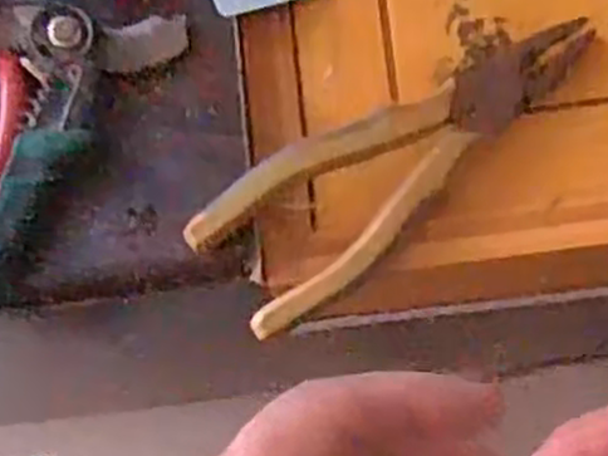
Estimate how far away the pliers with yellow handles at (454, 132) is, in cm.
36.0
